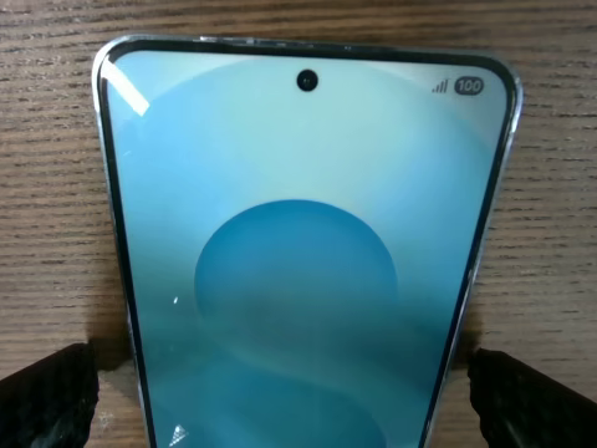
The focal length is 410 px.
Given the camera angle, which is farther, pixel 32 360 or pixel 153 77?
pixel 32 360

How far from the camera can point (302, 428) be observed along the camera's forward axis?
0.337ft

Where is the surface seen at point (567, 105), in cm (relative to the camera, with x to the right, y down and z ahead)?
(5.2, -2.3, 7.7)

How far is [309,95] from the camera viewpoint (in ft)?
0.236

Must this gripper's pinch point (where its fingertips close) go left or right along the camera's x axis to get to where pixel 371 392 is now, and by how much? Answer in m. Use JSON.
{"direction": "right", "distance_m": 0.020}

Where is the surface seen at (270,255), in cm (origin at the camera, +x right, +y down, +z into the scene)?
(-0.6, 0.7, 8.3)

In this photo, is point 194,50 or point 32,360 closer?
point 194,50

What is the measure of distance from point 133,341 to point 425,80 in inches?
3.33

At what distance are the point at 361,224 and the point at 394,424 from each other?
59mm

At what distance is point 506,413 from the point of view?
85mm

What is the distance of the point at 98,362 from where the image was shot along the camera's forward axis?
0.100 meters

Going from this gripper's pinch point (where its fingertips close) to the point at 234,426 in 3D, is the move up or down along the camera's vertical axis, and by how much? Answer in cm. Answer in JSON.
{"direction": "down", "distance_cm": 1.7}

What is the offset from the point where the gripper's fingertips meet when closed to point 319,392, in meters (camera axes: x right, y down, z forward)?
(0.007, 0.007, 0.003)

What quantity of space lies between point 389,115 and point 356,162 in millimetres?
10

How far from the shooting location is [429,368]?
3.87 inches

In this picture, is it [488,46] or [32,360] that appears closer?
[488,46]

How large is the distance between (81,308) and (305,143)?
6.5 centimetres

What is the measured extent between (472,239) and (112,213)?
7.5cm

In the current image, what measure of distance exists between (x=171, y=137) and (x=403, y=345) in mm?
69

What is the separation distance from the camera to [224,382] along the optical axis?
0.316 ft

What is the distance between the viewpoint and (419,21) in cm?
7.1

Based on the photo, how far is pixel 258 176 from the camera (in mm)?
77

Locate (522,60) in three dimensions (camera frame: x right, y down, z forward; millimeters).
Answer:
(41, -30, 74)

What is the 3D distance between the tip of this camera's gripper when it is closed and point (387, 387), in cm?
2.5

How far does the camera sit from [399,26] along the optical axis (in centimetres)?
7.1
